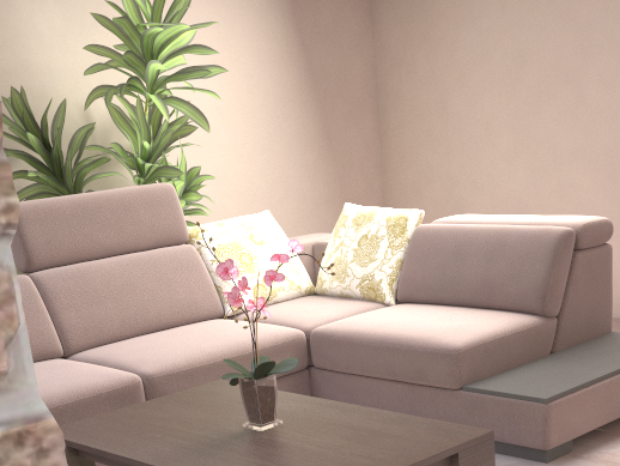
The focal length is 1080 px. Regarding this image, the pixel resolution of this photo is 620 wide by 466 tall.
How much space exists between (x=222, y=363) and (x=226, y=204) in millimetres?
2198

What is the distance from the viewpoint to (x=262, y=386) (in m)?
3.09

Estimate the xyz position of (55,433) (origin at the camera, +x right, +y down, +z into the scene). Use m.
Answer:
(-0.13, 0.10, 0.54)

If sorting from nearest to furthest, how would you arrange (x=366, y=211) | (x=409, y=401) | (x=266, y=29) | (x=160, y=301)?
(x=409, y=401) < (x=160, y=301) < (x=366, y=211) < (x=266, y=29)

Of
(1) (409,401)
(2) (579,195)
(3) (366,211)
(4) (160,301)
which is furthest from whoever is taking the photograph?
(2) (579,195)

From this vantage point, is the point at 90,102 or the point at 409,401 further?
the point at 90,102

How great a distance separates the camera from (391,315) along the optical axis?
437 cm

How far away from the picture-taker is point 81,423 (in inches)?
132

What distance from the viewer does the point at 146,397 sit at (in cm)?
388

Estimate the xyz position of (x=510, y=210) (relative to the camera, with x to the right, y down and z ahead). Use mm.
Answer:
(1130, -123, 6300)

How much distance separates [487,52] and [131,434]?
12.4 ft

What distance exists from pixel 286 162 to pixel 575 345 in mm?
2611

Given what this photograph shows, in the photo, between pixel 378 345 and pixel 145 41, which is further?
pixel 145 41

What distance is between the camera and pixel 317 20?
662 cm

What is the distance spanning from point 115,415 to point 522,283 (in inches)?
66.8

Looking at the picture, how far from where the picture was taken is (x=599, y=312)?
14.4 feet

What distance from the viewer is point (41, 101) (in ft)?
17.9

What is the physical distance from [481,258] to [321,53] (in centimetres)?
254

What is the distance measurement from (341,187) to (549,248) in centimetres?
267

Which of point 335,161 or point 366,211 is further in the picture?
point 335,161

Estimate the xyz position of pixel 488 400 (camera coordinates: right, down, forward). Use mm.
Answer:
(620, 566, 3733)

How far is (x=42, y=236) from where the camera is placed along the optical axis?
4.40 m

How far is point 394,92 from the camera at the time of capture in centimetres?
684
